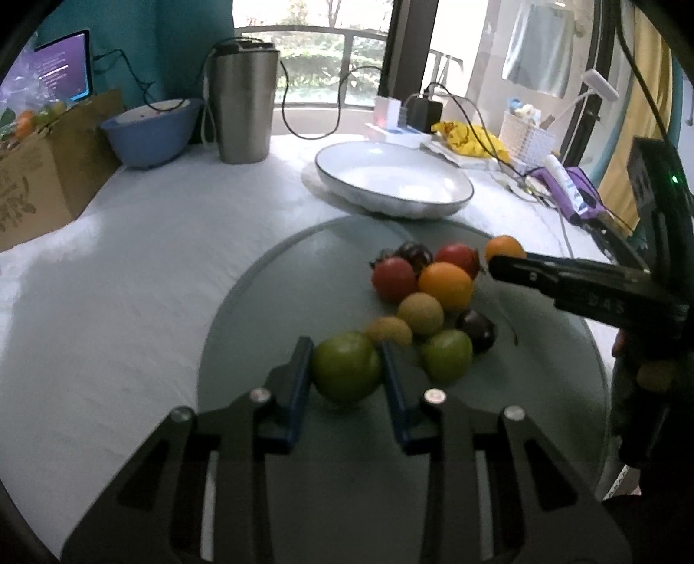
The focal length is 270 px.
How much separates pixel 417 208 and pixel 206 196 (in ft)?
0.68

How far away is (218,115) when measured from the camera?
0.25 metres

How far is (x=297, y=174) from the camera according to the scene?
29.4 centimetres

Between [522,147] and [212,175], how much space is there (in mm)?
543

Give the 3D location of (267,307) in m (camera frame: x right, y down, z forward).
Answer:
(-0.047, 0.017, 0.158)

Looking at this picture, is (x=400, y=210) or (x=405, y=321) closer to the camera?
(x=405, y=321)

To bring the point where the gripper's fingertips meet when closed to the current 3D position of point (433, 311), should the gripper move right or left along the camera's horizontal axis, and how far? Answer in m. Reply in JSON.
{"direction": "right", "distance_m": 0.051}

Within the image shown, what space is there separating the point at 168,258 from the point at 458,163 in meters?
0.41

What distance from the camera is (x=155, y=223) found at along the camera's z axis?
0.20m

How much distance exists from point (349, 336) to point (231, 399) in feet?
0.23

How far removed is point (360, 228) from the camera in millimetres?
226

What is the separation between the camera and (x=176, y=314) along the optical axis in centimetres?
14.4

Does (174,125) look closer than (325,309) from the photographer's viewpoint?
No

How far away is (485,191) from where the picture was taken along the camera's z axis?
33.5 centimetres

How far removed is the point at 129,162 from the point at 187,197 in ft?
0.50

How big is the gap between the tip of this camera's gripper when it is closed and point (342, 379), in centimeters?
3.0

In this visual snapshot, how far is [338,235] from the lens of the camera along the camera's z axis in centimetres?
21.5

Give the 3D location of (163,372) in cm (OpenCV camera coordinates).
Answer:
(-10.2, 5.2, 11.8)

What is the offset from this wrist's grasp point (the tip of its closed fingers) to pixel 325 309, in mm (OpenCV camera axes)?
(-11, -16, 33)

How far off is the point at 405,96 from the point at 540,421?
56.9 cm

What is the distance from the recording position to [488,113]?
62.57 inches

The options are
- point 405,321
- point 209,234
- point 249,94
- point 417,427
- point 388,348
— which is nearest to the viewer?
point 417,427

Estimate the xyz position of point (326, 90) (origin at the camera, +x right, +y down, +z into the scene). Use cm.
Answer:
(-12.8, -138.9, 159.5)

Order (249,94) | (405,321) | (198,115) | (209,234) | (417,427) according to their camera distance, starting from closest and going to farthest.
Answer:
(417,427) < (405,321) < (209,234) < (249,94) < (198,115)

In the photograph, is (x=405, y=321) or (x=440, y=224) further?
(x=440, y=224)

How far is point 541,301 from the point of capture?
191 mm

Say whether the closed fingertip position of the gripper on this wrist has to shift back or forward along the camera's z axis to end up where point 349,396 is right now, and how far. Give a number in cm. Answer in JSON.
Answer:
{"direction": "back", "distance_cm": 2.8}
